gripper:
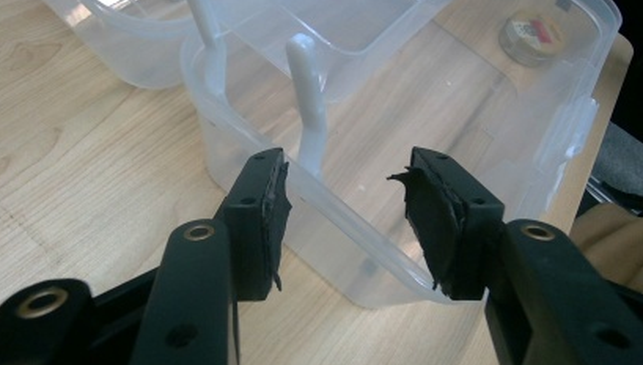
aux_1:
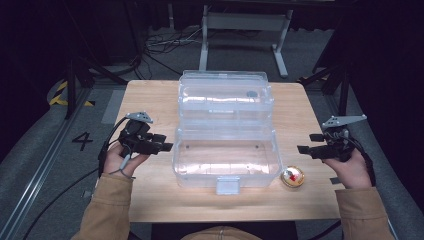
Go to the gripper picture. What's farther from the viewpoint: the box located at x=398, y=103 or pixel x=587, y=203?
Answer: Comparing the box located at x=398, y=103 with pixel x=587, y=203, the object at greater depth is pixel x=587, y=203.
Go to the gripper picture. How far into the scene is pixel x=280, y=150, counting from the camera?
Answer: The distance from the camera to pixel x=280, y=150 is 112 millimeters.
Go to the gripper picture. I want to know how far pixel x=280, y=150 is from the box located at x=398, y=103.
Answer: Between pixel x=280, y=150 and the box located at x=398, y=103, the distance is 229 millimeters.
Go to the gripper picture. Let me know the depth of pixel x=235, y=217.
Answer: Pixel x=235, y=217 is at a depth of 79 millimeters.
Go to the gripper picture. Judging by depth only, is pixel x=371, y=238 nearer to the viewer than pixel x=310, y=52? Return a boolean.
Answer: False
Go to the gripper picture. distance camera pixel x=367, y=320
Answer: In camera coordinates, pixel x=367, y=320 has a depth of 227 millimeters.
